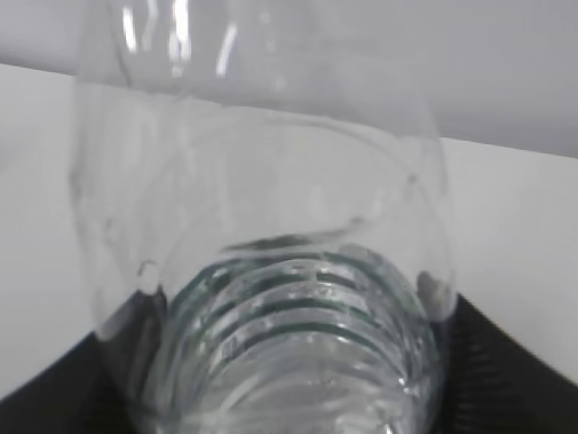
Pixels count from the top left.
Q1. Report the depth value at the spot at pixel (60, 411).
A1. Approx. 7.6 centimetres.

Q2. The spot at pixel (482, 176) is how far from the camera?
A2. Approx. 26.7 centimetres.

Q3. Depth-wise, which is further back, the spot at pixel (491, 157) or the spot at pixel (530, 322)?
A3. The spot at pixel (491, 157).

